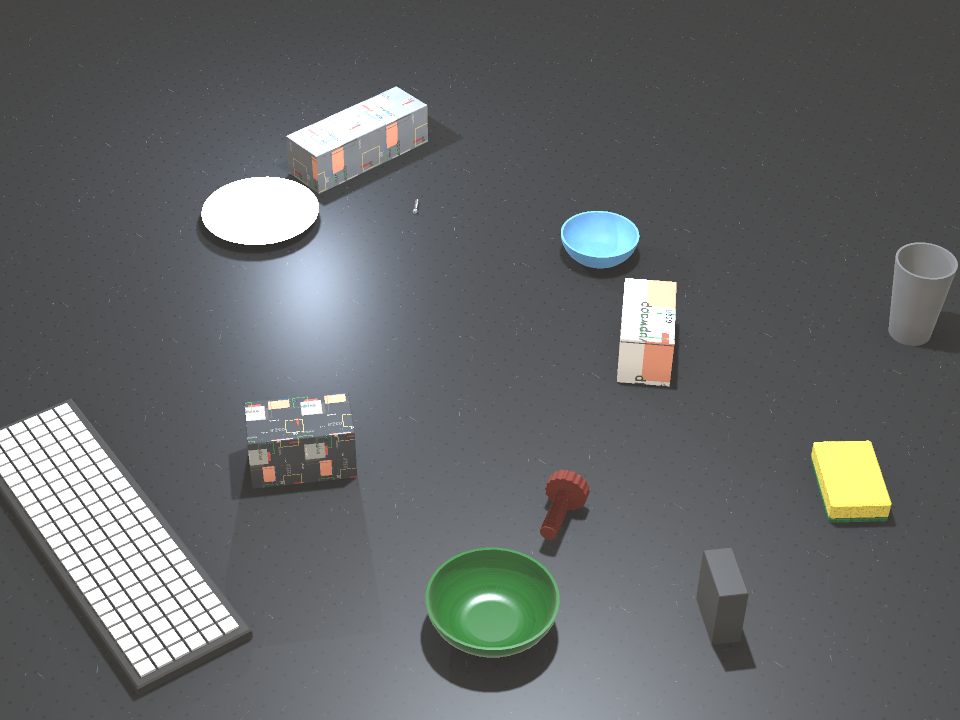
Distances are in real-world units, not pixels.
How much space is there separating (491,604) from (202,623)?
11.82 inches

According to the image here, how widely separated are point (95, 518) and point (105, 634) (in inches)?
6.49

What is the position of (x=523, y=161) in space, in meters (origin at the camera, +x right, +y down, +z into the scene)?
(0.063, -0.287, 2.337)

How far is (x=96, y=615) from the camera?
5.474 ft

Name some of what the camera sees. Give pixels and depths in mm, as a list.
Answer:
- box (300, 440): 1792 mm
- plate (260, 210): 2231 mm

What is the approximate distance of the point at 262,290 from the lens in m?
2.103

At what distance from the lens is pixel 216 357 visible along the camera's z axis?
2.001 meters

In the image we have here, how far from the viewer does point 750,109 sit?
2449 millimetres

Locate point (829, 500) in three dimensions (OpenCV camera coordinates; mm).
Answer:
(388, 156, 1789)

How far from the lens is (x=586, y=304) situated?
208.8 cm

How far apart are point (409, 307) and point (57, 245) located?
0.495m

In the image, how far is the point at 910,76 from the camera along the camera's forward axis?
2527mm

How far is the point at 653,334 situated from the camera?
6.346ft

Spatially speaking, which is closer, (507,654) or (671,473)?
(507,654)

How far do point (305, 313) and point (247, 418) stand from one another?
28.6 cm

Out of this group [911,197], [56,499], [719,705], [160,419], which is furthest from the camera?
[911,197]

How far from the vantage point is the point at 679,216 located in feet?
7.340

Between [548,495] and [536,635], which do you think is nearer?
[536,635]
